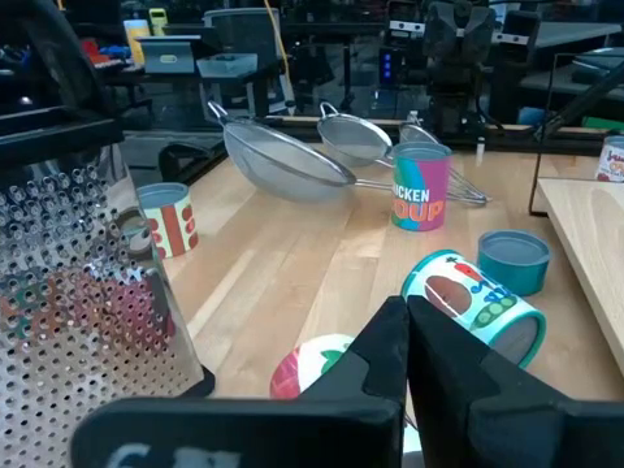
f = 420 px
(1) Please work out how wide the can @ x=421, y=157 is. [millimetres]
Solution: The can @ x=421, y=157: about 58 mm.
(2) Quick question, how long is the can @ x=421, y=157, in millimetres?
Solution: Best guess, 96 mm.
